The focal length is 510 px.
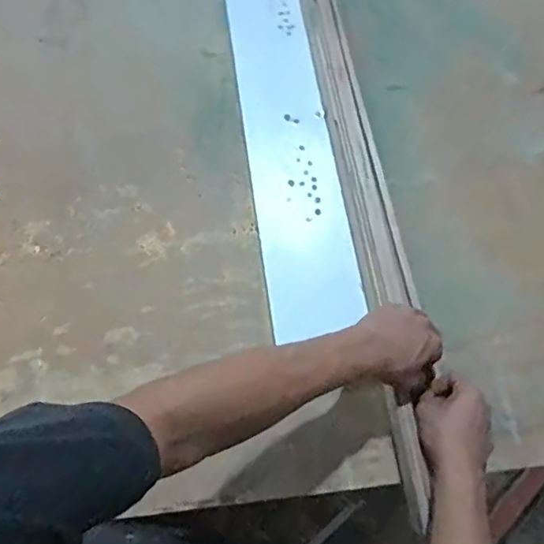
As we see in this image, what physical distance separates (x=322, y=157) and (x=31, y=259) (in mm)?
445

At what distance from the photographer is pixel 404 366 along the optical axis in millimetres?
548

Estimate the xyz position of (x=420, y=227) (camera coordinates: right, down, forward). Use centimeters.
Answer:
(20.5, -6.3, 70.8)

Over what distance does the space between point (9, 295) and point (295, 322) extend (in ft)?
1.305

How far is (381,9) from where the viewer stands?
80.7 centimetres

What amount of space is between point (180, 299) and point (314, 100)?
0.361 metres

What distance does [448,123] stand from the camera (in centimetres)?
73.8

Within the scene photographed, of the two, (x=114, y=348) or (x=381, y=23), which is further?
(x=381, y=23)

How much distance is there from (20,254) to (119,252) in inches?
5.72

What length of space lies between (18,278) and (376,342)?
1.633 feet

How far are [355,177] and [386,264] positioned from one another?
133 mm

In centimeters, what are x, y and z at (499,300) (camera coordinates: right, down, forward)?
(29.8, 3.6, 68.5)

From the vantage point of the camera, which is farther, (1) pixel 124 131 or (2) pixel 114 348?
(1) pixel 124 131

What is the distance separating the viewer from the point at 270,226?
70.0 cm

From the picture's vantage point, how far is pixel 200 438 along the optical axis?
39.2cm

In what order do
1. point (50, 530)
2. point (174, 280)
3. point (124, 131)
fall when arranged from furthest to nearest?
point (124, 131) → point (174, 280) → point (50, 530)

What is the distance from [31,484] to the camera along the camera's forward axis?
278 mm

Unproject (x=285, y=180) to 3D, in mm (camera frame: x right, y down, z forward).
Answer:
(19, -132, 718)

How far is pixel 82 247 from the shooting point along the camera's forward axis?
721 millimetres

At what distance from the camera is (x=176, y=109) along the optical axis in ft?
2.524

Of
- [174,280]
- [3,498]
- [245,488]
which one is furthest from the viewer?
[174,280]

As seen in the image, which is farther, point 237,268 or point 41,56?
point 41,56

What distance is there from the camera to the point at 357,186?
28.09 inches
